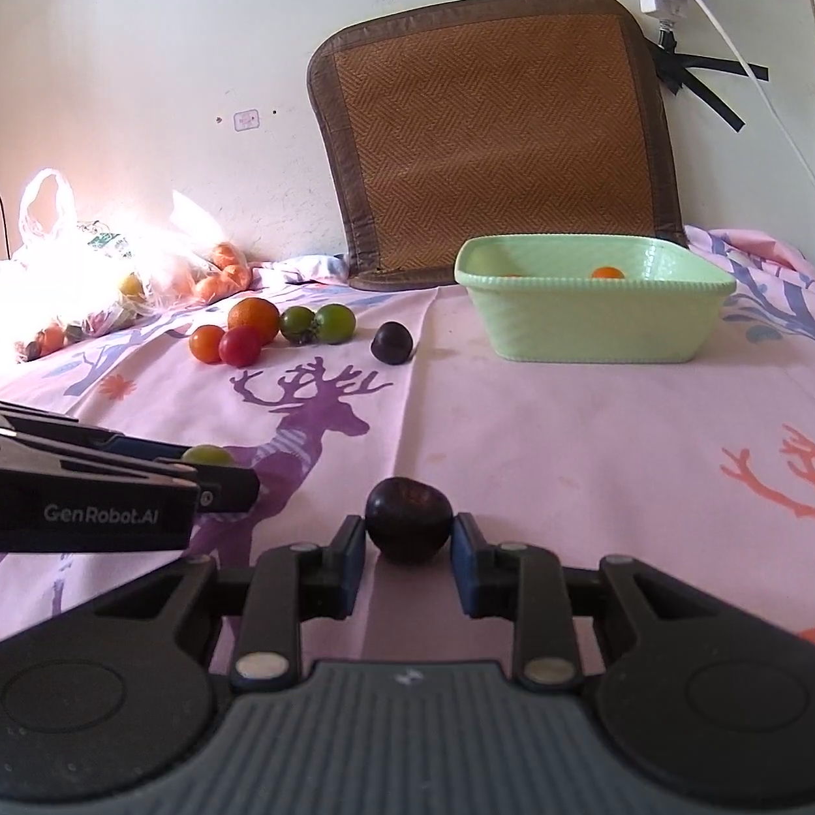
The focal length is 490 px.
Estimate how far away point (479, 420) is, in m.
0.23
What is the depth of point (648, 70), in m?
0.38
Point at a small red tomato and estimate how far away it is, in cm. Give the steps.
Position in the image: (240, 345)
Edges: (240, 326), (240, 367)
Size in the image = 367 − 326 = 41 px
Actual size ≈ 2.8 cm
Distance from the camera = focal length × actual size / size in the image = 490 × 2.8 / 41 = 33.5 cm
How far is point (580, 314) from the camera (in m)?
0.25
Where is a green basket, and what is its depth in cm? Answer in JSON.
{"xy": [552, 312], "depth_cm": 24.9}
